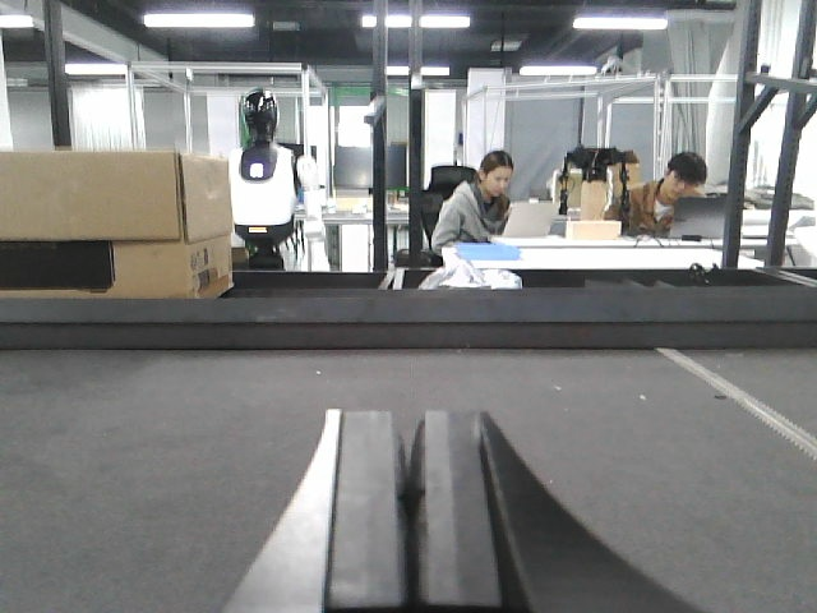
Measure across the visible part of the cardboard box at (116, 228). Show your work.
True size ≈ 21.5 cm
Edge pixels: (116, 152), (116, 296)
Apparent size = 296 - 152 = 144 px
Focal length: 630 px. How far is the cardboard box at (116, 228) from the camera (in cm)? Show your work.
Distance = focal length × true size / apparent size = 630 × 21.5 / 144 = 94.1 cm
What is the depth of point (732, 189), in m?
1.93
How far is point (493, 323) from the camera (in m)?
0.92
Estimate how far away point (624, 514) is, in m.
0.48
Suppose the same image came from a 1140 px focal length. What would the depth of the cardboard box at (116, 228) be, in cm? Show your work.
Distance = focal length × true size / apparent size = 1140 × 21.5 / 144 = 170.2 cm
